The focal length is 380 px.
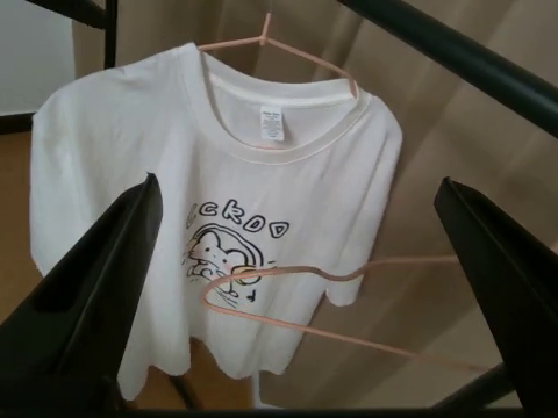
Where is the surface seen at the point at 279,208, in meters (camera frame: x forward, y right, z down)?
(0.573, 0.001, 0.000)

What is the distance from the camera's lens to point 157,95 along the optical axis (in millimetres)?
432

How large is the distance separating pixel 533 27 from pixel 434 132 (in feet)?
0.578

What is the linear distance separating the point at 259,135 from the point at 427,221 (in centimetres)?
33.9

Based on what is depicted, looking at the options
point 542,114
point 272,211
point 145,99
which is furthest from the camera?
point 272,211

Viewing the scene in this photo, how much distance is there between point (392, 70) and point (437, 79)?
2.98 inches

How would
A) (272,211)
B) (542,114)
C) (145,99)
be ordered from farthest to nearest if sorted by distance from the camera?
(272,211), (145,99), (542,114)

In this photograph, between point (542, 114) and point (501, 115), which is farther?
point (501, 115)

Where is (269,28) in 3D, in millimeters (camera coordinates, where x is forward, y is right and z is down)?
(764, -20, -371)

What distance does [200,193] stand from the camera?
528 mm

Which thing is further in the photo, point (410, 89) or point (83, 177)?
point (410, 89)

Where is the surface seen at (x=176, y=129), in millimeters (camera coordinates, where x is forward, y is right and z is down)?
(456, -126, -97)

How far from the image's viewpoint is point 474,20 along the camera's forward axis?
0.492 m

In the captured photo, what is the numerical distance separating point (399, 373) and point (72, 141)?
759 mm

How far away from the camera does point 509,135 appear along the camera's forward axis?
506 mm

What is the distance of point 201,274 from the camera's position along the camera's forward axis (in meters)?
0.647

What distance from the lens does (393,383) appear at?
82.4 cm

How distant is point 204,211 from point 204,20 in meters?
0.598

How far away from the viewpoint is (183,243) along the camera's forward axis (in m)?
0.548

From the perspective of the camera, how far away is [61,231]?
472 mm

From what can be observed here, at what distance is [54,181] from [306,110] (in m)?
0.323

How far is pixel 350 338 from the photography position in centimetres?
90.6
